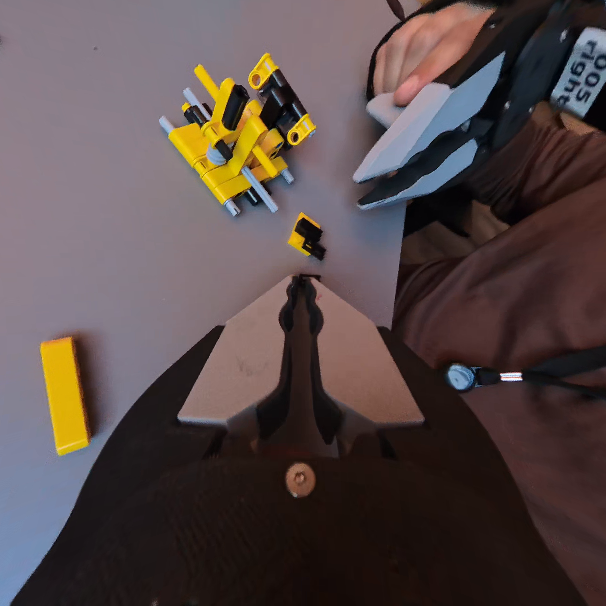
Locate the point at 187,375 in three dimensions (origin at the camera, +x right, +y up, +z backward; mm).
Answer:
(-35, -22, -76)

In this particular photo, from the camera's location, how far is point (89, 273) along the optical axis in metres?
0.103

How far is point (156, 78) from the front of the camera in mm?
132

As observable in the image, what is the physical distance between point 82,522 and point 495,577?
7.1 centimetres

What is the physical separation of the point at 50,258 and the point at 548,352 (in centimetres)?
35.1

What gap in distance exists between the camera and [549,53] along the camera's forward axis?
15.5 cm

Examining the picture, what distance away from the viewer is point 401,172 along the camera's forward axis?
0.173 m

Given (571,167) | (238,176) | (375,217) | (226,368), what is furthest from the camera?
(571,167)

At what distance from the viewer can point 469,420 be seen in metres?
0.064

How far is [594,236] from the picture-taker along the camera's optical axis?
0.758 ft

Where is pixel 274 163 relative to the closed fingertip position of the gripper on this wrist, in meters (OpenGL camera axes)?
(-0.017, 0.070, -0.002)

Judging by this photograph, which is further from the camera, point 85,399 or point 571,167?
point 571,167

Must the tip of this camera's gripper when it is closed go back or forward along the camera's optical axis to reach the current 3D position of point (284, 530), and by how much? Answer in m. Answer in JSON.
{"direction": "back", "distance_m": 0.109}

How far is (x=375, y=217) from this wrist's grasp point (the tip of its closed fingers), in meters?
0.101

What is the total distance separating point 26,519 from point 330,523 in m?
0.107

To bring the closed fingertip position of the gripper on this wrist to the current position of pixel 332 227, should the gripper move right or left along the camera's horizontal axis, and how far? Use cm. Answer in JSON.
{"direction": "right", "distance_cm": 2.1}

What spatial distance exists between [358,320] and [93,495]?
3.38 inches

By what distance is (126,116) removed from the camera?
121mm

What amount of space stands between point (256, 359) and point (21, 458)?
85 mm

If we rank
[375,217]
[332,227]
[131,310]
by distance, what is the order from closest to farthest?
[131,310] < [332,227] < [375,217]

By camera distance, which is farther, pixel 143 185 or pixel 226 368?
pixel 143 185

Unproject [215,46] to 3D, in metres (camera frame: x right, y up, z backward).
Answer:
(-0.054, 0.157, -0.156)

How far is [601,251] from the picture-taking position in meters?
0.224

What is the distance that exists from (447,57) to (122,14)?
0.178 m

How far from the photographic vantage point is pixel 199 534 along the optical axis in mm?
43

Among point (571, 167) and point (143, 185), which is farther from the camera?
point (571, 167)

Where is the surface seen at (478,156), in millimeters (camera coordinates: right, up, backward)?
(133, 111, -192)
